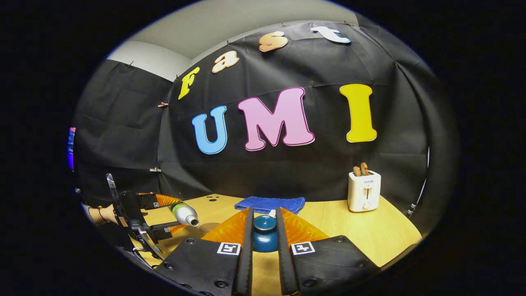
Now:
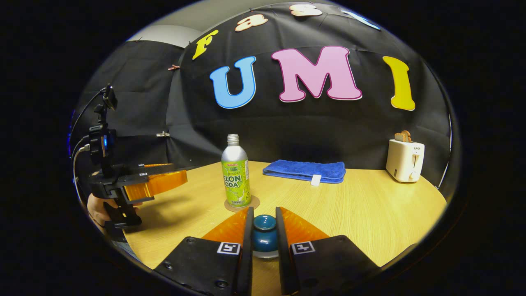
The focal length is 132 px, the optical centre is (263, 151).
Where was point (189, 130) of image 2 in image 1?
[177, 168]
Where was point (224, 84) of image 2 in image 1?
[203, 132]
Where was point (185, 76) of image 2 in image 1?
[173, 115]
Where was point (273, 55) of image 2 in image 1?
[239, 105]
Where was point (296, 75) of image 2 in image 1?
[257, 126]
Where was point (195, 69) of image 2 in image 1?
[180, 111]
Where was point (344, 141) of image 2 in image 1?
[301, 180]
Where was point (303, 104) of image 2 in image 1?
[264, 151]
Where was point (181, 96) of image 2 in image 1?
[170, 135]
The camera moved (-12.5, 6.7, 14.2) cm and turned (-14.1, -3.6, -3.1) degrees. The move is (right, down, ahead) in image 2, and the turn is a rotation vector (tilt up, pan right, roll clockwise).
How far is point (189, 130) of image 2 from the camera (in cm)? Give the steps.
Same point in image 1: (177, 168)
Lens distortion: too large to triangulate
Depth by eye ≈ 90.7 cm
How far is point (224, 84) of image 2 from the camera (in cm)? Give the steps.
Same point in image 1: (203, 132)
Lens distortion: too large to triangulate
Depth by eye ≈ 68.0 cm
